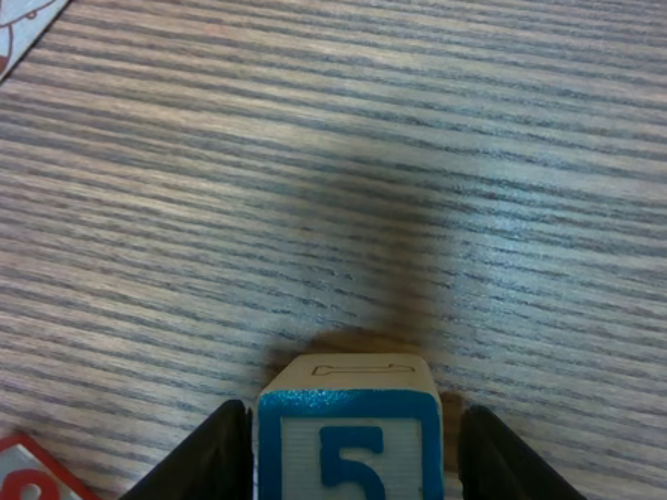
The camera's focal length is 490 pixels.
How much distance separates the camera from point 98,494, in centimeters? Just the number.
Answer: 11.5
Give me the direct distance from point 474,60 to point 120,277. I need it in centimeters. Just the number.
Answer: 9.6
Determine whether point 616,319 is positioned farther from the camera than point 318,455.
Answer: Yep.
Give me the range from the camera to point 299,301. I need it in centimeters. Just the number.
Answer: 11.1
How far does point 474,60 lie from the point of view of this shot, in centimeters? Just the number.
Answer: 10.8
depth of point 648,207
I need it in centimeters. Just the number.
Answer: 10.3
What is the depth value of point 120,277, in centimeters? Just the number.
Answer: 11.6
